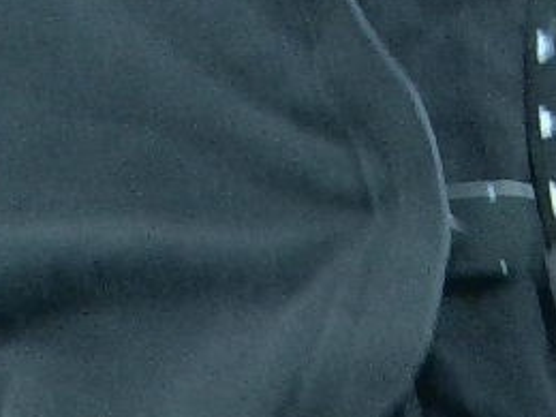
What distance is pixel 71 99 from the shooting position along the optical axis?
27.2 cm

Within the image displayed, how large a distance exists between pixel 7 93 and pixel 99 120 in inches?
1.13

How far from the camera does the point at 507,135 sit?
9.88 inches

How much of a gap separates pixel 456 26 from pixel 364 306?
0.075m

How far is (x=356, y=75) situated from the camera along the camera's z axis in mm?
256

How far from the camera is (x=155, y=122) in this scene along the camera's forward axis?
0.266 m

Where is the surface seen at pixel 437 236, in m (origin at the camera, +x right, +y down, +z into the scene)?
(0.037, 0.007, 0.236)

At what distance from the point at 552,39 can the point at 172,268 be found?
4.33 inches

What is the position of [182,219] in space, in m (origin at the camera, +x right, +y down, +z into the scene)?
(-0.025, 0.003, 0.258)

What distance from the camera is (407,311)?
0.233 meters

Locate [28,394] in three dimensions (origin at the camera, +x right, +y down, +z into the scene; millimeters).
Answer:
(-65, 48, 250)

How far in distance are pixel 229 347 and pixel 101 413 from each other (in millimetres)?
37

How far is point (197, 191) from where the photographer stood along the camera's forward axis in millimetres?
259

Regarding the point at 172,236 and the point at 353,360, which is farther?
the point at 172,236

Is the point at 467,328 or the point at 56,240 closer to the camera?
the point at 467,328

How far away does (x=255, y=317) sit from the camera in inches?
9.68

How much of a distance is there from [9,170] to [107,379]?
0.065 metres

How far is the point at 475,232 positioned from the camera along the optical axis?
24.2 centimetres

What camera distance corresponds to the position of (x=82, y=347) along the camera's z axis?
0.254 metres

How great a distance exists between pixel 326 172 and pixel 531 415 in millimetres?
77

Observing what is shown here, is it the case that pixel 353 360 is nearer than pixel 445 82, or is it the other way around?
pixel 353 360
